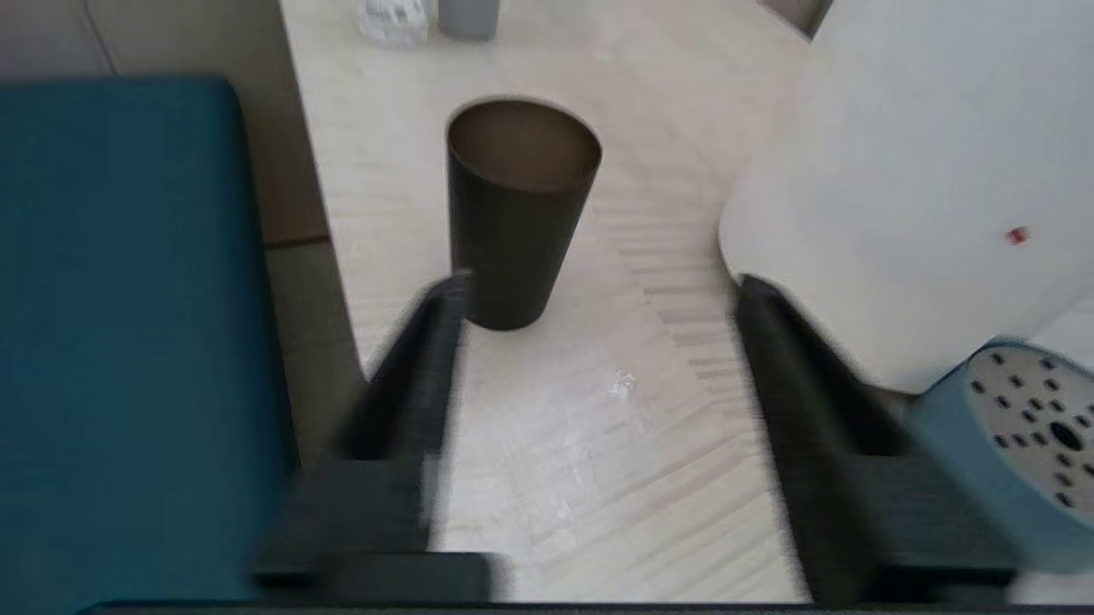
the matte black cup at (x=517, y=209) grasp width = 0.066 m
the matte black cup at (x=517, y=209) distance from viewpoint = 0.259 m
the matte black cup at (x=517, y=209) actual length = 0.127 m
